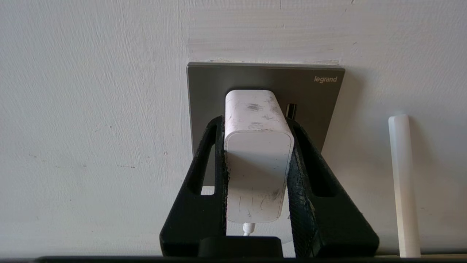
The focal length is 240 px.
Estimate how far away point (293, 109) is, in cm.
14.0
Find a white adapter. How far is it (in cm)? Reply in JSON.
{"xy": [255, 160], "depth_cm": 10.5}
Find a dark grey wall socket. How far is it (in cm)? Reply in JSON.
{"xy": [262, 77], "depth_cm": 13.0}
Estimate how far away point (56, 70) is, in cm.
13.3
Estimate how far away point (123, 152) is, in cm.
16.5
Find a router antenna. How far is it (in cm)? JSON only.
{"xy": [403, 182], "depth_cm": 14.5}
